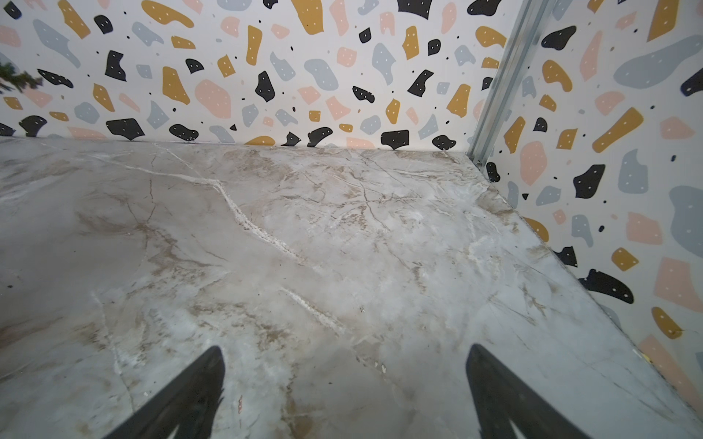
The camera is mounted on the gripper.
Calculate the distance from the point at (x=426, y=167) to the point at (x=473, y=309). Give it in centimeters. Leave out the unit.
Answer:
24.9
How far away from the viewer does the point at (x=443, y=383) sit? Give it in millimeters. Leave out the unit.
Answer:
175
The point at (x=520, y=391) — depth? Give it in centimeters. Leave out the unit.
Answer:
7.0
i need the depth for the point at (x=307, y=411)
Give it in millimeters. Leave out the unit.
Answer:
159
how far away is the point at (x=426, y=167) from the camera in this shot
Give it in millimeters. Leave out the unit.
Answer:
413
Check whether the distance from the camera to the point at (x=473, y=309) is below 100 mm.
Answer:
no
